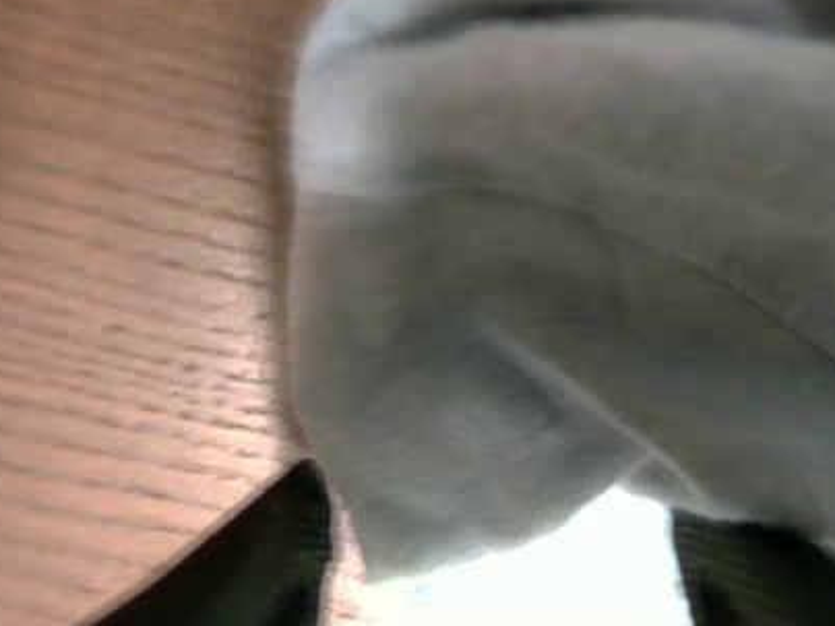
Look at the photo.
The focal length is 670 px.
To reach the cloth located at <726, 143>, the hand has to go right.
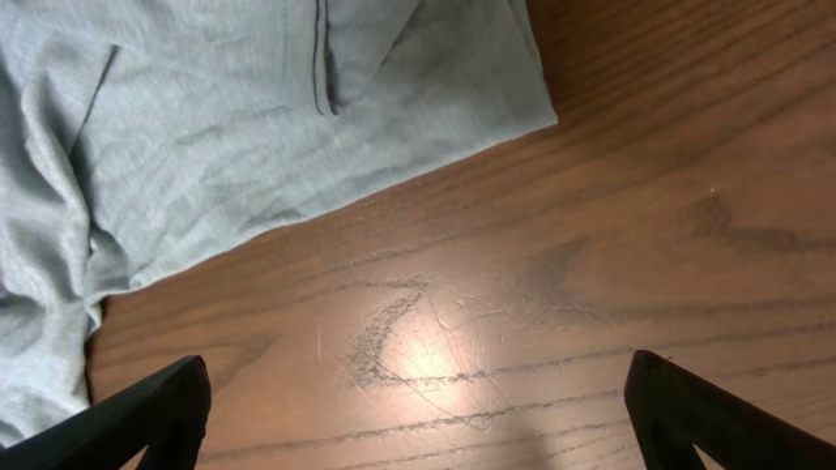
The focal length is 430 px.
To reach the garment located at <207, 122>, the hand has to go left.
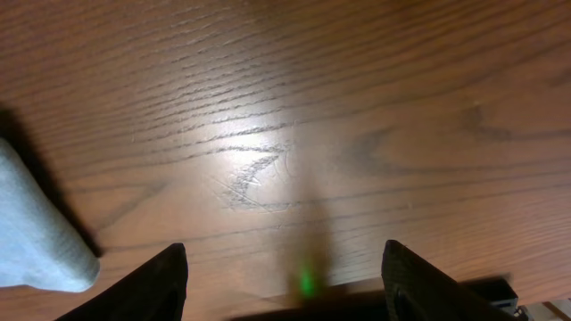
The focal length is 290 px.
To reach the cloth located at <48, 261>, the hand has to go left.
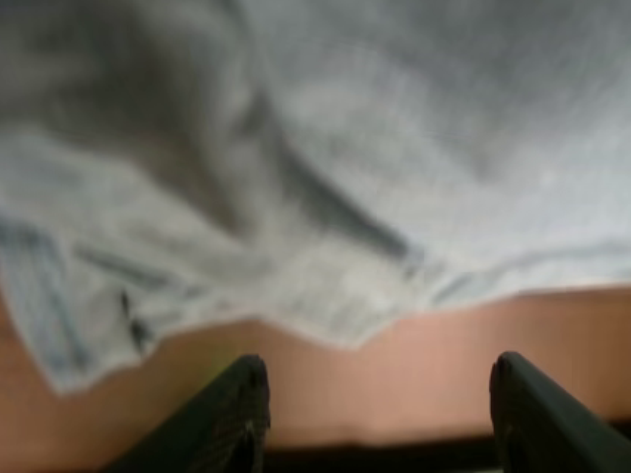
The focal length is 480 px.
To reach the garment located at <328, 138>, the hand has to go left.
